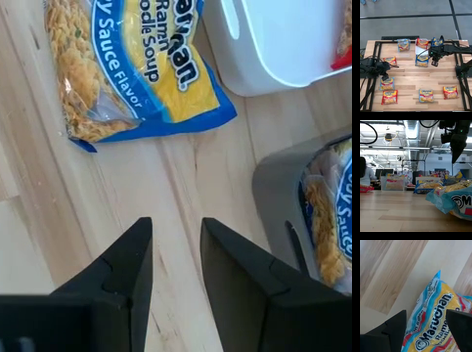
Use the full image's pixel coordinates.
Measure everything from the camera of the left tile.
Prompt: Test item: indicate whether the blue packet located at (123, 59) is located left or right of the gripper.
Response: Left.

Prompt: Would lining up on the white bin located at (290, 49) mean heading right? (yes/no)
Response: Yes.

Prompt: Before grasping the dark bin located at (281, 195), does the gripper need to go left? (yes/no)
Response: No.

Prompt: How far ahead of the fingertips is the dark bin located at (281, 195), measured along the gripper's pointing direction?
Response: 9.2 centimeters.

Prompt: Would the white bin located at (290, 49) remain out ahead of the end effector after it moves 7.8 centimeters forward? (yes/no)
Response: Yes.

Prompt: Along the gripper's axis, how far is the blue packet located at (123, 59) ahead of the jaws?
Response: 11.0 centimeters.

